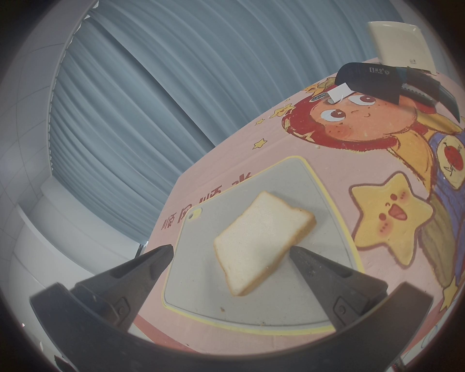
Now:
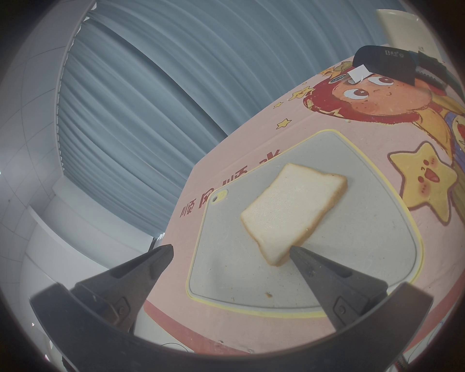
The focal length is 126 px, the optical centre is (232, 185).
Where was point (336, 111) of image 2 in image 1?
[309, 135]
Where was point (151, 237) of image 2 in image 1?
[138, 243]
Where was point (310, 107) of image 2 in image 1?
[286, 128]
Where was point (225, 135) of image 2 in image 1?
[212, 147]
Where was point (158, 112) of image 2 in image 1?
[147, 119]
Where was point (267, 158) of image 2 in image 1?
[239, 180]
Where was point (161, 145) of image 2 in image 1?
[149, 153]
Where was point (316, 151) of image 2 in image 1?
[280, 178]
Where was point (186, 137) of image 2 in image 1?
[174, 146]
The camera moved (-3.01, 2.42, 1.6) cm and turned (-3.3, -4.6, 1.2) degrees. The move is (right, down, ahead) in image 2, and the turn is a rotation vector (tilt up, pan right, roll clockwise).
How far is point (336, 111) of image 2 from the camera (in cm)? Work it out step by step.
Match in image 1: (309, 135)
Lens distortion: too large to triangulate
Depth ≈ 15.1 cm
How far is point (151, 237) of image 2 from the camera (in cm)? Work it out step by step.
Match in image 1: (138, 243)
Lens distortion: too large to triangulate
Depth ≈ 263.9 cm
